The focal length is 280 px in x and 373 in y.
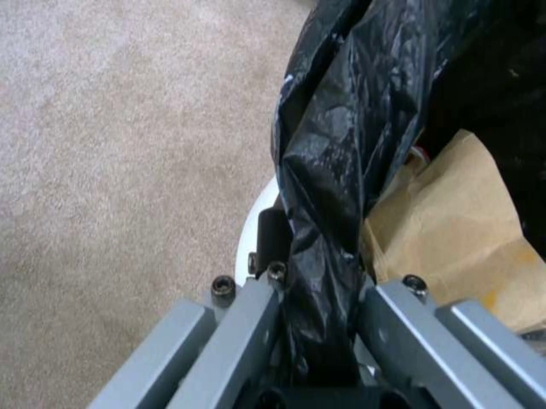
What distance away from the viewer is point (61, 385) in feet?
1.182

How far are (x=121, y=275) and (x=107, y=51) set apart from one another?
1.302 ft

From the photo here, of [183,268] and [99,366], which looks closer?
[99,366]

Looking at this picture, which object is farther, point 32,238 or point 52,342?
point 32,238

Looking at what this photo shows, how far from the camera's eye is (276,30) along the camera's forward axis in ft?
2.631

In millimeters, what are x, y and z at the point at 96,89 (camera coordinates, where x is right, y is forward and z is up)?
(-356, 557, 175)

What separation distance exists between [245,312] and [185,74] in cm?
63.9

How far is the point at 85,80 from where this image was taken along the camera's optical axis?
558 mm

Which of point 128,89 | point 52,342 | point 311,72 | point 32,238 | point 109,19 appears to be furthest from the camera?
point 109,19

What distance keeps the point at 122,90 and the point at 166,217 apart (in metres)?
0.248

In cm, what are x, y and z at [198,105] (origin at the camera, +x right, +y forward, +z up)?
(-16.3, 61.3, 16.5)

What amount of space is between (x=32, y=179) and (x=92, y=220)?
11.3cm

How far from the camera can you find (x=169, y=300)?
0.437 m

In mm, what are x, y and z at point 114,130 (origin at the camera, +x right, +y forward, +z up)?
(-305, 531, 107)

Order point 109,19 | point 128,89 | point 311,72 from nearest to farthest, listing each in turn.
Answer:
point 311,72, point 128,89, point 109,19

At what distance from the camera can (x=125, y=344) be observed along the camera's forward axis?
39.7 centimetres

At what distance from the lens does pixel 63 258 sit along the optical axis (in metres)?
0.420

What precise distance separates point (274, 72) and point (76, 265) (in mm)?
540

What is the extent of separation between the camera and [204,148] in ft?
1.870

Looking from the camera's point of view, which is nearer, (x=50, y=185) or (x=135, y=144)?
(x=50, y=185)

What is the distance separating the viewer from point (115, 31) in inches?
24.99

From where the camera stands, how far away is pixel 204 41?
70.3cm

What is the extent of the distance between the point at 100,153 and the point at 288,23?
594 millimetres
